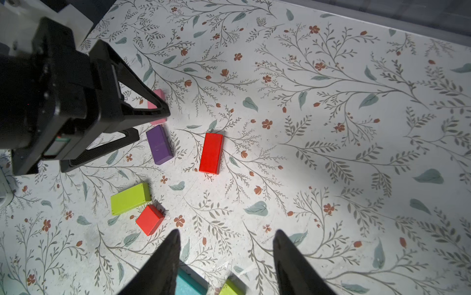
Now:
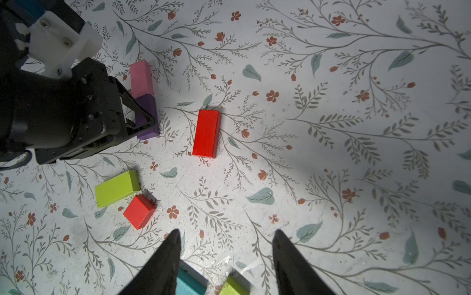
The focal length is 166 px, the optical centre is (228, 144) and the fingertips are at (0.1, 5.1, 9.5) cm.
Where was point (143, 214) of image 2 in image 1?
[153, 222]
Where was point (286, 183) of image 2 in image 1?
[277, 197]
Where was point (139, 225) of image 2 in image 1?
[149, 232]
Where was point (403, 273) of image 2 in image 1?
[373, 276]
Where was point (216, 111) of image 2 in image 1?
[219, 134]
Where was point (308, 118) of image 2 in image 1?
[296, 144]
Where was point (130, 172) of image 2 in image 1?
[143, 184]
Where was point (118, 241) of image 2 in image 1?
[128, 247]
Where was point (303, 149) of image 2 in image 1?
[292, 169]
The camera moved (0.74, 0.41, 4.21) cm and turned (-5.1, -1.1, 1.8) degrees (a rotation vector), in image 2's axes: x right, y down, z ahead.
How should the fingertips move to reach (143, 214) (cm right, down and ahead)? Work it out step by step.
Same point in image 1: (153, 222)
Lens distortion: small
Corrected for the turn = (153, 222) rotated by (5.1, 1.1, -1.8) degrees = (162, 206)
Parallax in x = 162 - 143 = 19 px
Pixels from centre = 162 - 228 = -66 px
Depth = (focal length × move right - pixels from centre × move ahead) / parallax = (166 × 0.74 - (-66) × 4.21) / 19 = (122.84 - (-277.86)) / 19 = 400.7 / 19 = 21.1 cm
Right of the camera ≈ -10.8 cm
Down from the camera ≈ 8.3 cm
From the fingertips = (right, down, depth) - fingertips = (-10.8, 8.3, 21.1) - (0.1, 5.1, 9.5) = (-10.9, 3.2, 11.6) cm
Between the fingers? no
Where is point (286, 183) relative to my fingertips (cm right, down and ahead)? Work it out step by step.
Same point in image 1: (277, 197)
Lens distortion: small
Corrected for the turn = (277, 197) rotated by (5.1, 1.1, -1.8) degrees = (281, 180)
Parallax in x = 281 - 286 = -5 px, too small to triangulate
Depth by eye ≈ 20.3 cm
Right of the camera ≈ 7.1 cm
Down from the camera ≈ 4.5 cm
From the fingertips = (right, down, depth) - fingertips = (7.1, 4.5, 20.3) - (0.1, 5.1, 9.5) = (7.0, -0.6, 10.8) cm
Between the fingers? no
